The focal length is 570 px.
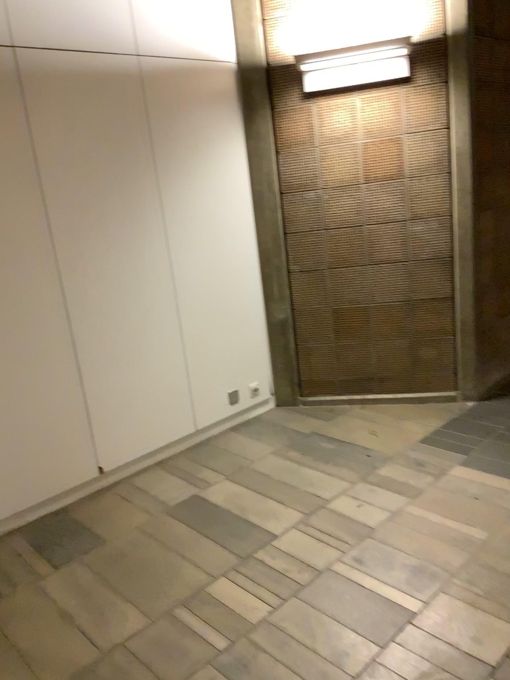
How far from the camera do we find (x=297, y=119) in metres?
3.48

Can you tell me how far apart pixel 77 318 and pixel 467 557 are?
83.1 inches

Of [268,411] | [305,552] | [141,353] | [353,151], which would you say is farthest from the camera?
[268,411]

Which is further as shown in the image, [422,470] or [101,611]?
[422,470]

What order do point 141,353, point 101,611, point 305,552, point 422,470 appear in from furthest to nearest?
point 141,353, point 422,470, point 305,552, point 101,611

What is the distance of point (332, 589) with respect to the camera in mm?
2121

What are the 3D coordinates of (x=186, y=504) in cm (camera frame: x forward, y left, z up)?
(283, 34, -86)

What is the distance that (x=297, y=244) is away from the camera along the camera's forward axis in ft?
12.1

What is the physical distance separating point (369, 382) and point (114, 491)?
5.86ft

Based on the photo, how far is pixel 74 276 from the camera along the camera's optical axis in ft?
9.48

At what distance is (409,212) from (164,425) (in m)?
1.97

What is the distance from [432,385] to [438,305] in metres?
0.53

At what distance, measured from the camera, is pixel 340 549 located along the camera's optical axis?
2.35 metres

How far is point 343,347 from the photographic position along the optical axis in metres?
3.79

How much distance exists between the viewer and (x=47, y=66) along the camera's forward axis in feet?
8.75

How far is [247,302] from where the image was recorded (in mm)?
3684

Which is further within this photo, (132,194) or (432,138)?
(432,138)

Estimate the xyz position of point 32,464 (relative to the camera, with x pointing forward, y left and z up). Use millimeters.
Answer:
(2838, 1113, -664)

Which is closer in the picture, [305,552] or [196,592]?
[196,592]

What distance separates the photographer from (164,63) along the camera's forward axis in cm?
306

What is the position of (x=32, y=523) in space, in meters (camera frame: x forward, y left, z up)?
(2.83, 1.11, -0.95)

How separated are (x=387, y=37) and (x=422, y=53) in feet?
0.71

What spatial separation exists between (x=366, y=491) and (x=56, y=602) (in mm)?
1471
